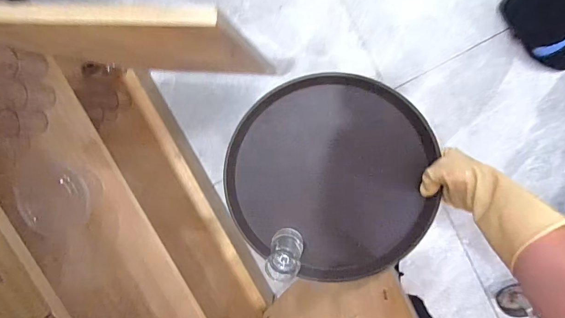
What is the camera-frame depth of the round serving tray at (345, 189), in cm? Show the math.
Edge pixels: (225, 196), (440, 196)
True size across the line of sight ≈ 36.1 cm
Size in pixels = 440 - 225 = 215 px
Focal length ≈ 330 px
Distance = focal length × true size / size in pixels = 330 × 36.1 / 215 = 55.4 cm
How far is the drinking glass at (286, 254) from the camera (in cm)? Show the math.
Edge pixels: (292, 228), (278, 281)
True size across the line of sight ≈ 9.0 cm
Size in pixels = √((292 - 278)² + (281 - 228)²) = 55 px
Distance = focal length × true size / size in pixels = 330 × 9.0 / 55 = 54.0 cm
